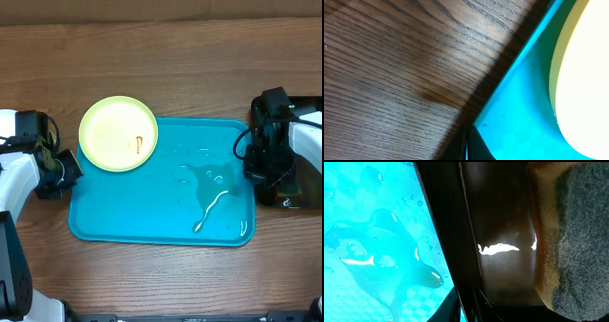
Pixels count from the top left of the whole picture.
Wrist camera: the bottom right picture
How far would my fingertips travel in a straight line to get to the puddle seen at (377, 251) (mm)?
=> approx 85 millimeters
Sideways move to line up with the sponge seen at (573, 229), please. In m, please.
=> Around 0.064 meters right.
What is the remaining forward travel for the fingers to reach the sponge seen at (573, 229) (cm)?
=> About 0.8 centimeters along the axis.
